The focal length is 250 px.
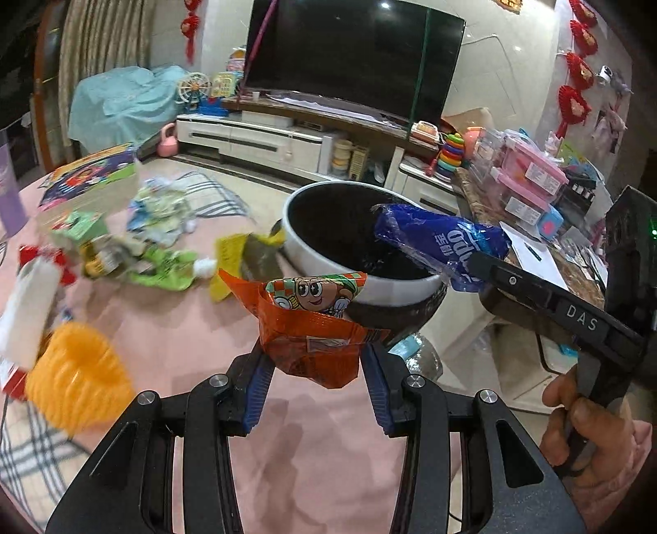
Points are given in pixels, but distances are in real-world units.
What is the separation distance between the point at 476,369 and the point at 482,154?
2.260 feet

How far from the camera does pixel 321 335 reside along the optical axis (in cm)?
9.1

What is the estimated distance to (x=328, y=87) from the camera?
1131 mm

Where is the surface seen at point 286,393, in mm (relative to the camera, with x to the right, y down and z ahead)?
(-20, 84, 158)

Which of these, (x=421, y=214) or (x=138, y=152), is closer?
(x=421, y=214)

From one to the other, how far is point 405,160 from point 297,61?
2.765ft

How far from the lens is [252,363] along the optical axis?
0.09m

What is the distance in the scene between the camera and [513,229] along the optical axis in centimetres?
48.5

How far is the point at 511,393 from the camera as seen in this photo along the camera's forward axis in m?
0.51

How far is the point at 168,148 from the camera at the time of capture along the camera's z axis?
4.863ft

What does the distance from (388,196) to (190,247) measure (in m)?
0.27

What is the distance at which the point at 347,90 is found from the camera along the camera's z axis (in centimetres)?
110.5

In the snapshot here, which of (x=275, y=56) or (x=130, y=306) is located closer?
(x=130, y=306)

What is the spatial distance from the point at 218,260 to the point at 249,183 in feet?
4.32

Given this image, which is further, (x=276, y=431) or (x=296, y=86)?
(x=296, y=86)

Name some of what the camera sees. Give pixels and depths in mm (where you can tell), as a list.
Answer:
- pink-covered table [205, 329]: 182 mm
- trash bin [329, 259]
- orange snack wrapper [312, 329]: 89 mm
- yellow wrapper [238, 259]: 177 mm

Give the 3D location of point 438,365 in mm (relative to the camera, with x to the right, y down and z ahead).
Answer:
(279, 217, 504)

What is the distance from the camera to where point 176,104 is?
1331 mm
